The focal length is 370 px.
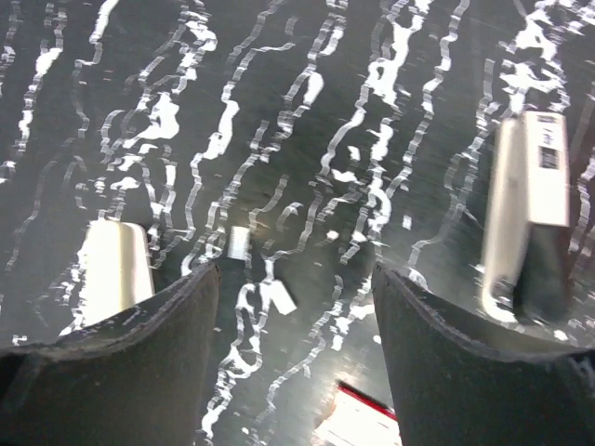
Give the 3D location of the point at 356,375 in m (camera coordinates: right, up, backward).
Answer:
(0.044, -0.119, -0.290)

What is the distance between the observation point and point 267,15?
30.4cm

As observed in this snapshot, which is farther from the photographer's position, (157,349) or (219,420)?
(219,420)

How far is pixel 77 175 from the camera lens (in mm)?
318

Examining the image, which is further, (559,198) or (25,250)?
(25,250)

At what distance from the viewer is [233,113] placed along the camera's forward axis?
305 mm

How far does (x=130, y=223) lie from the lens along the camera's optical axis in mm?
312

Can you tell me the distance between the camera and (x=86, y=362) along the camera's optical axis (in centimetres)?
5.7

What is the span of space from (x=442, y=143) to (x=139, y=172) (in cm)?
25.2

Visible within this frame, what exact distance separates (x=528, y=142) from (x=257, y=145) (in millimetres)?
200

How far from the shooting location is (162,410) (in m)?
0.087

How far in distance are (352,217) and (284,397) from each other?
0.511 feet

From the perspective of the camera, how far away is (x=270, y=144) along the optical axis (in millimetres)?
301

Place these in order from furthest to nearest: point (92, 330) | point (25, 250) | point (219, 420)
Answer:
point (25, 250) > point (219, 420) > point (92, 330)

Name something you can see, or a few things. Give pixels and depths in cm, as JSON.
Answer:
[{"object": "stapler", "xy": [528, 216], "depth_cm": 23.3}]

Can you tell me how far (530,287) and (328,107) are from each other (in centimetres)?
19.5

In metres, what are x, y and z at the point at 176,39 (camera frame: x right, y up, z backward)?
(-0.108, 0.162, -0.312)

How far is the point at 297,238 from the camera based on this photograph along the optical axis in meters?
0.297
